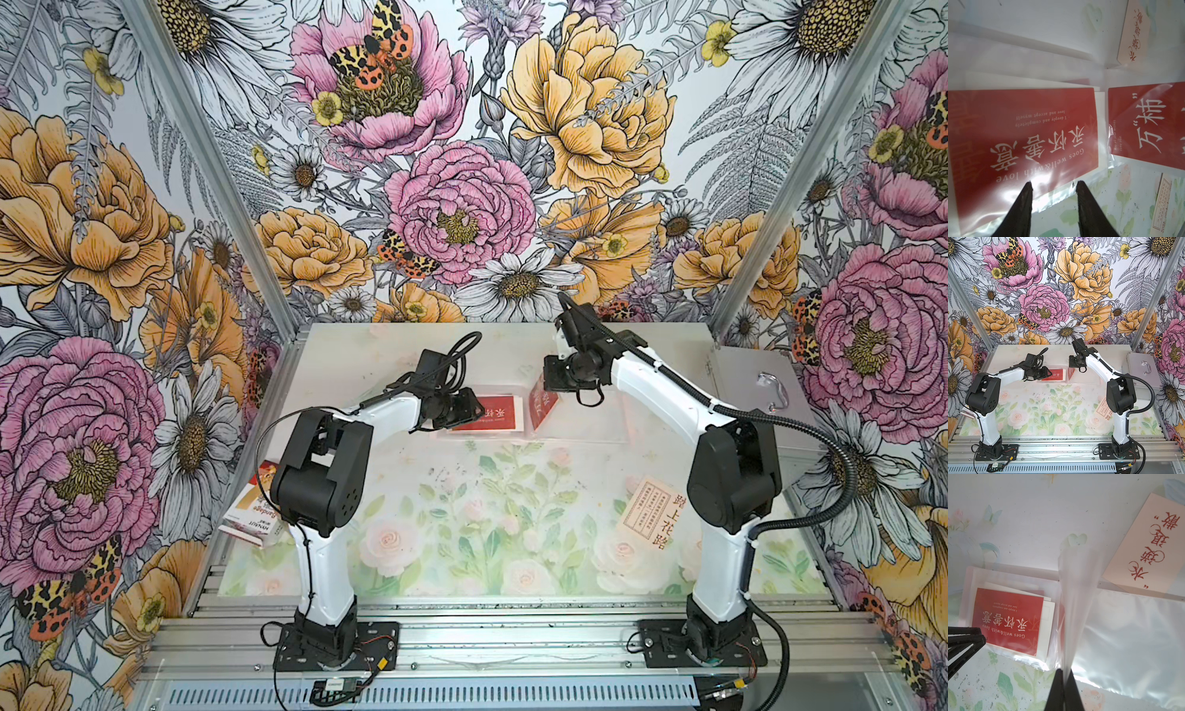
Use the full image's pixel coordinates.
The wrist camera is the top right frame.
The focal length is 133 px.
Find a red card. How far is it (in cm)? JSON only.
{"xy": [1021, 131], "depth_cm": 11.4}
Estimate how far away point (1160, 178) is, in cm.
33.6
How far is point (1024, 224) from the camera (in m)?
0.075
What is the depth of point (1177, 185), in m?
0.414
